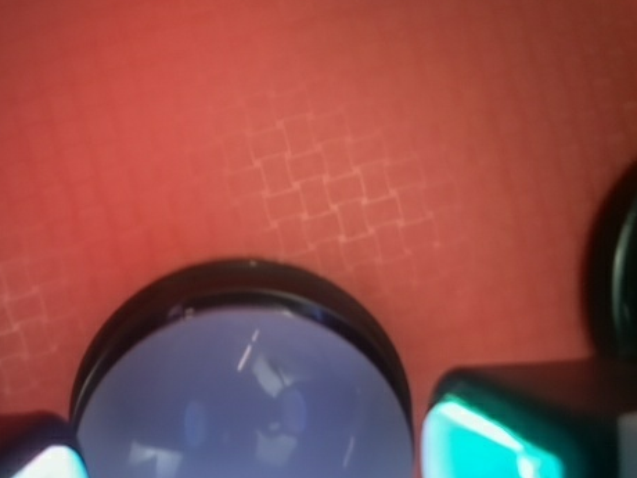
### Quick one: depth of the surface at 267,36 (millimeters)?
Approximately 121 millimeters

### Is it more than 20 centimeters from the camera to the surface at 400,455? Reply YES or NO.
NO

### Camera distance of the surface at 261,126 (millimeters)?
Approximately 121 millimeters

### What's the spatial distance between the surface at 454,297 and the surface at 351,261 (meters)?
Approximately 0.031 meters

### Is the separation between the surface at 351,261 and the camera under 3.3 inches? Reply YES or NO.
NO

